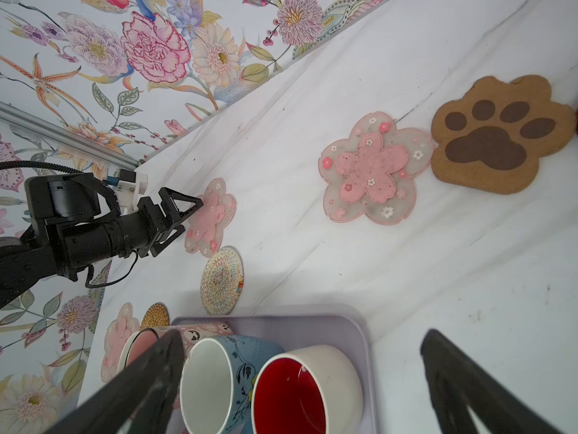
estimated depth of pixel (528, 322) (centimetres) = 19.8
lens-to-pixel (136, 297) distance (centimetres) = 59.7
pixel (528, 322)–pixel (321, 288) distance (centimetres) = 19.8
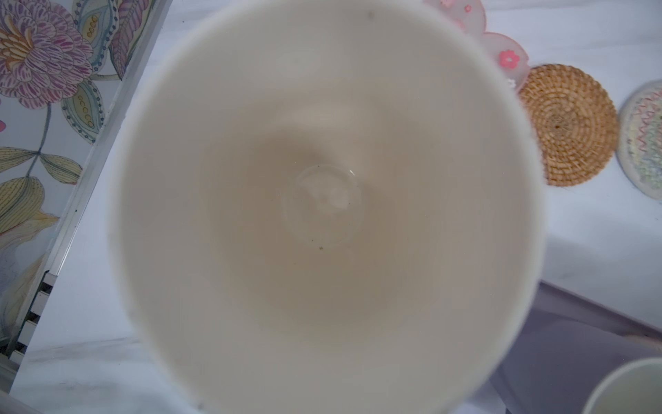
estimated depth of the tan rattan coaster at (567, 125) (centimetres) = 21.5
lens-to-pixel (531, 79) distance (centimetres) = 22.0
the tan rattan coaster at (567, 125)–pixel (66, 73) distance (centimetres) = 49.4
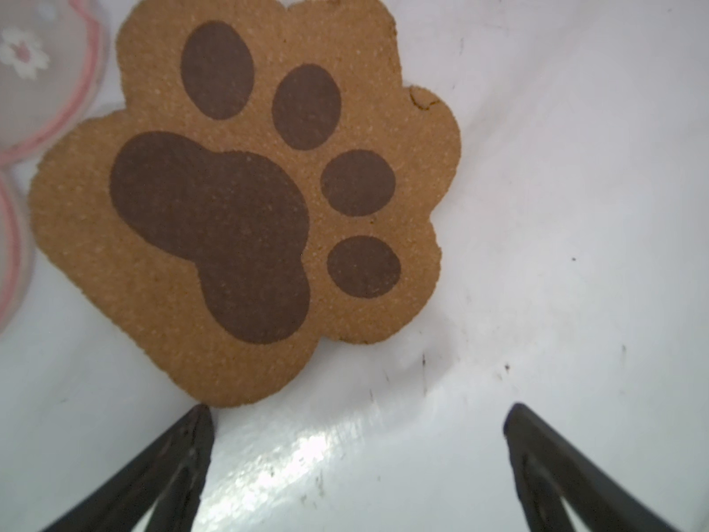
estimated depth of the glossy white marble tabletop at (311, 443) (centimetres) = 10.9
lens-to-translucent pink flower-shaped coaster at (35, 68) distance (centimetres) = 7.8
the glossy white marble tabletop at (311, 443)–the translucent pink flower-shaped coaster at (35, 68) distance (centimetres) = 13.4
